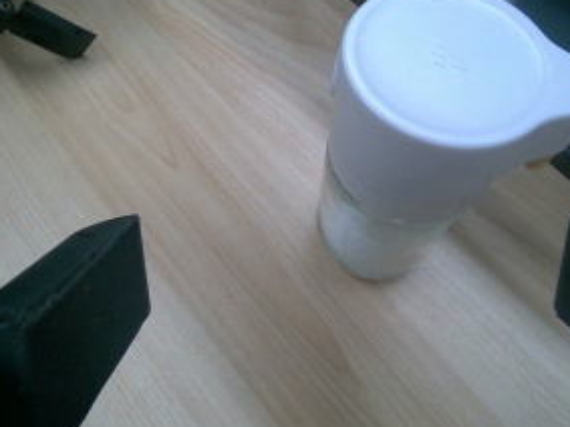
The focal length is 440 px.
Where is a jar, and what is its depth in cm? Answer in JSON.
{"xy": [432, 127], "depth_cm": 12.0}
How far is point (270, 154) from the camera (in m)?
0.266
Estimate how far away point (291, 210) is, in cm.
25.1
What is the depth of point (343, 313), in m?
0.228
